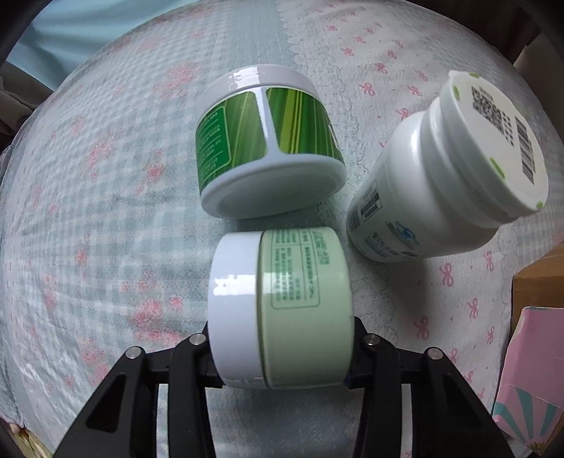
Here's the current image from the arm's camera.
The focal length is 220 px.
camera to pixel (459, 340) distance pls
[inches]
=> Close to 4.0 in.
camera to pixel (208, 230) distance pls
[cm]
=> Close to 12.9 cm.
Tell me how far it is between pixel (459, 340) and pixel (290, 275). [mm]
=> Roughly 141 mm in a straight line.
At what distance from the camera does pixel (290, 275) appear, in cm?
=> About 6.4 cm.
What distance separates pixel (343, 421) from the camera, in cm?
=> Approximately 9.7 cm.
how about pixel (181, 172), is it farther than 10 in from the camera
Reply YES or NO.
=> NO.
